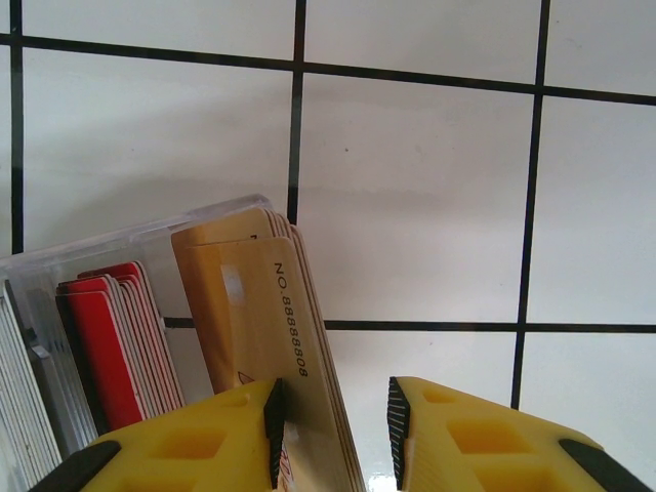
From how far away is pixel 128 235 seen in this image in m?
0.15

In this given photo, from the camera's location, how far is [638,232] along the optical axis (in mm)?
178

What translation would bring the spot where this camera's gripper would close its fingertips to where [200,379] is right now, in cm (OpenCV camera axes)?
(-5.2, 1.6, 6.5)

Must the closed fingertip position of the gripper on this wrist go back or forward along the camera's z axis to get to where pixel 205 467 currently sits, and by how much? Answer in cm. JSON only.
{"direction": "back", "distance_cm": 3.5}

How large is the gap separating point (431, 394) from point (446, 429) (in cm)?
1.3

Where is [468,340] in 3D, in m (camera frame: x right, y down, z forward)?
(0.060, 0.038, 0.171)

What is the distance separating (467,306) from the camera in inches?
6.70

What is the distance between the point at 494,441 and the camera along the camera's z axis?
7.0 centimetres

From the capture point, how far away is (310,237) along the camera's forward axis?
160mm

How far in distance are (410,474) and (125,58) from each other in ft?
0.53

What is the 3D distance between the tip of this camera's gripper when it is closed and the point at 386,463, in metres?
0.10

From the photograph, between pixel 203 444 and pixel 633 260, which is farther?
pixel 633 260

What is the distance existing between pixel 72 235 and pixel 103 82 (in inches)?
2.25

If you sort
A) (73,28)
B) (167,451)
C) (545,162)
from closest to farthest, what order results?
(167,451) → (73,28) → (545,162)

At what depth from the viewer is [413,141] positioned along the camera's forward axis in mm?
162

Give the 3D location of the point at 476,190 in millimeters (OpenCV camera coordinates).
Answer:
(61, -25, 167)

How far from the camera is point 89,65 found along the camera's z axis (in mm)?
146

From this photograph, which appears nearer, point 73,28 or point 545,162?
point 73,28

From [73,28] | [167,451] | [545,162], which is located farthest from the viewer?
[545,162]

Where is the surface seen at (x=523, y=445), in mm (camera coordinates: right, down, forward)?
(30, 30, 62)

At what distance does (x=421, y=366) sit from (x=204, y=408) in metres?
0.12

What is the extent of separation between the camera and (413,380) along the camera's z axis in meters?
0.09

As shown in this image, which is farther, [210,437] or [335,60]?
[335,60]

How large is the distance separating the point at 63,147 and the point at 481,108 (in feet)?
0.53

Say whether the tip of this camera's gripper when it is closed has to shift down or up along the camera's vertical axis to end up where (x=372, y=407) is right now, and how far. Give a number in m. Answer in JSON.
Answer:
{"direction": "down", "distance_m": 0.031}

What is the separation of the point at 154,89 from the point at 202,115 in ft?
0.06

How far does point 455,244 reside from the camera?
0.549ft
